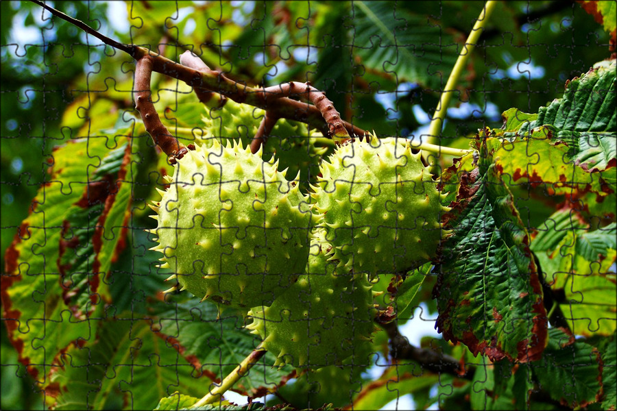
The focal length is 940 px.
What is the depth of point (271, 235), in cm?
30.4
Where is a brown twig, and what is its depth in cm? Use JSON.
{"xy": [257, 96], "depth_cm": 35.3}
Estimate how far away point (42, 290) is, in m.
0.422
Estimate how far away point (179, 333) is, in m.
0.428
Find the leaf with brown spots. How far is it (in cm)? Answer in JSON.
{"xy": [489, 275], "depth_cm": 32.4}
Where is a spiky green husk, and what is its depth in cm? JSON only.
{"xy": [232, 226], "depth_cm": 30.0}
